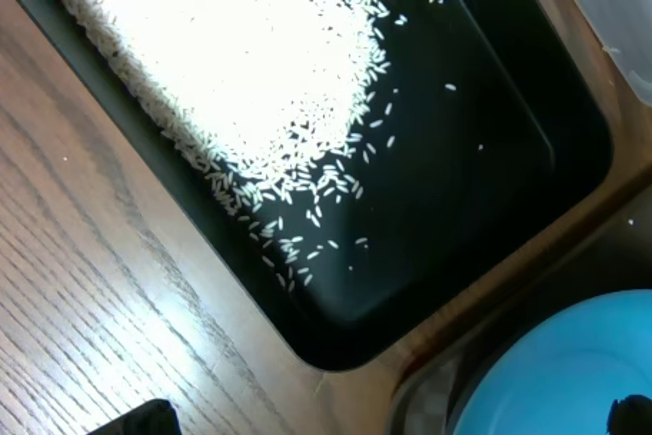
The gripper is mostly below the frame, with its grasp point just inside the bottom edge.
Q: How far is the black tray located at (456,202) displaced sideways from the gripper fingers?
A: 1.4 inches to the right
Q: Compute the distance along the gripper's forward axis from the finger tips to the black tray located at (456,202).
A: 6.8 inches
